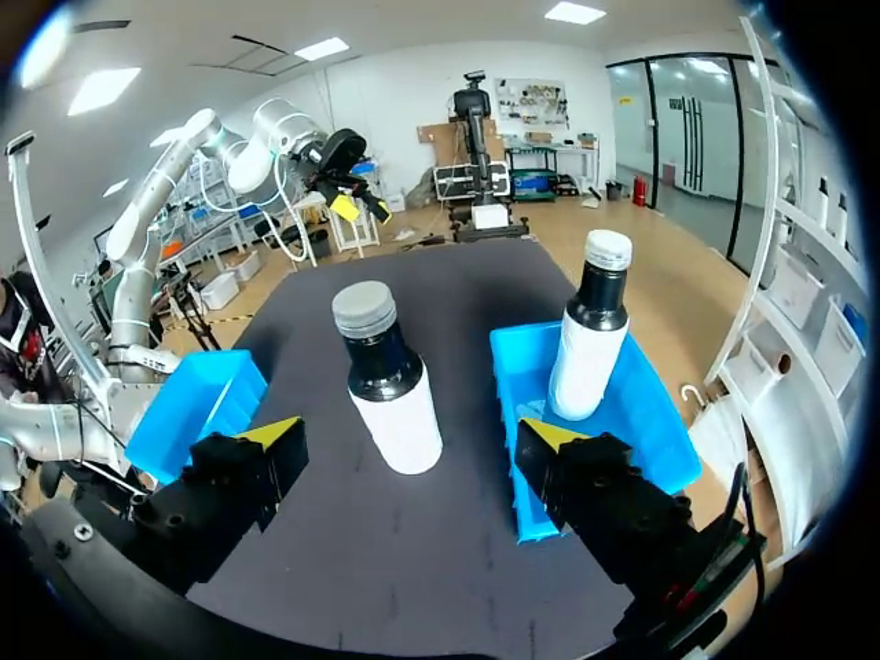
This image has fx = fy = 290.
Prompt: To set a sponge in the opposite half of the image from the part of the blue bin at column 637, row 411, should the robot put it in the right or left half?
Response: Left

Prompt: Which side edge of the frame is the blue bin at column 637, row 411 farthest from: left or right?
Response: Left

